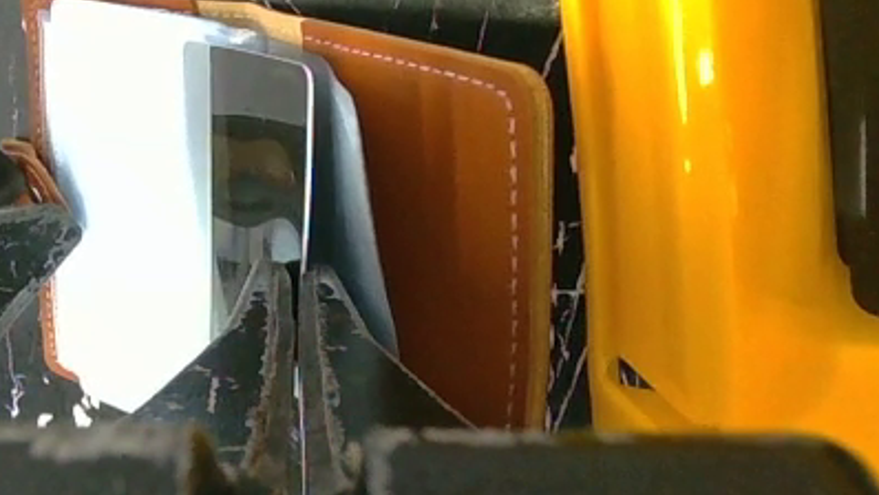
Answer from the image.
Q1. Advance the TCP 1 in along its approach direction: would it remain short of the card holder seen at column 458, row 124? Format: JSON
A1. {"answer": false}

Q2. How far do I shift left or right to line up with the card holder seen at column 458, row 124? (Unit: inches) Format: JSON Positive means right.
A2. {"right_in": 1}

